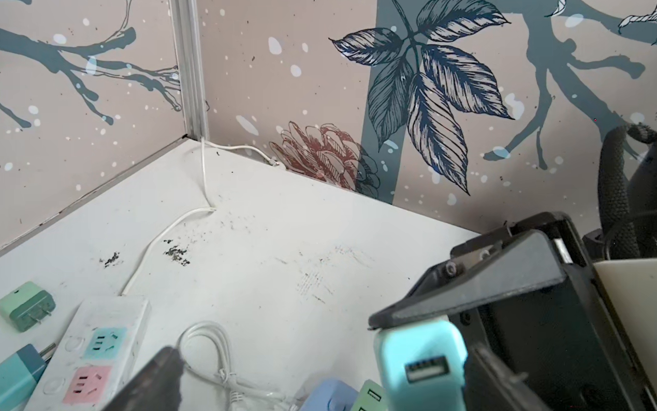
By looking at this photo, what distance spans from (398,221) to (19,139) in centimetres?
63.6

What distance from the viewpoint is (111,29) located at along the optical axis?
59.1 cm

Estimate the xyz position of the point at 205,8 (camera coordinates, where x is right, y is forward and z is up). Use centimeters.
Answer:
(-25.7, 68.3, 38.6)

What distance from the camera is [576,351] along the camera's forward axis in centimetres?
14.9

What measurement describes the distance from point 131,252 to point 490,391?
569 millimetres

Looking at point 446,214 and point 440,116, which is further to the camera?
point 446,214

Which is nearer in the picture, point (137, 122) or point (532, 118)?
point (532, 118)

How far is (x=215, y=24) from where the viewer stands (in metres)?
0.694

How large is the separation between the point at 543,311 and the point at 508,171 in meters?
0.531

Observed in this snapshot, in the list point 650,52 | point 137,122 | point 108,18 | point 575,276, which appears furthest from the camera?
point 137,122

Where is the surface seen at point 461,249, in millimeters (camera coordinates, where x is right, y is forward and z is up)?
(69, 188, -20)

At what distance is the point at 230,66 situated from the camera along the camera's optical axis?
73.2 centimetres

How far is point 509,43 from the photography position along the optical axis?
0.511 m

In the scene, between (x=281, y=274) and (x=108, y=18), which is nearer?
(x=281, y=274)

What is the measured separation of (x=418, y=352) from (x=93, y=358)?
16.15 inches

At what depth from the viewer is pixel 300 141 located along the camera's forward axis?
0.768 m

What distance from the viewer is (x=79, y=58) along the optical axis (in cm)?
56.3

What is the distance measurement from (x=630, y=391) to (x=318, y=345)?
359mm

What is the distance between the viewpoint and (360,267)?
1.849 ft

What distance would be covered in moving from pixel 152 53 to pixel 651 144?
0.779 metres

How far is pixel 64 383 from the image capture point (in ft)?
1.208

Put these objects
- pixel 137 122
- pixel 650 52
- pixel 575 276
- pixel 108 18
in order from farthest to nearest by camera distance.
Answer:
pixel 137 122, pixel 108 18, pixel 650 52, pixel 575 276

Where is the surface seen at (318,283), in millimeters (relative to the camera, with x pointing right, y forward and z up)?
(-16, 535, -104)
